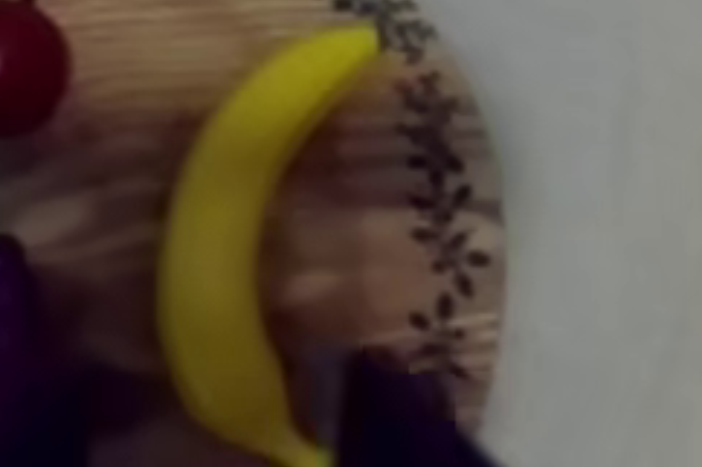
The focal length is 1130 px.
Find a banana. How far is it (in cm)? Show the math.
Position in the image: (227, 366)
Edge pixels: (233, 443), (282, 52)
Size in the image = sqrt((282 - 233)**2 + (443 - 52)**2) = 394 px
Actual size ~ 12.4 cm
Depth = focal length * actual size / size in the image = 1130 * 12.4 / 394 = 35.6 cm
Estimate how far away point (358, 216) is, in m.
0.376
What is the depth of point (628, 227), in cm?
38.3
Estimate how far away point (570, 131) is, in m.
0.388
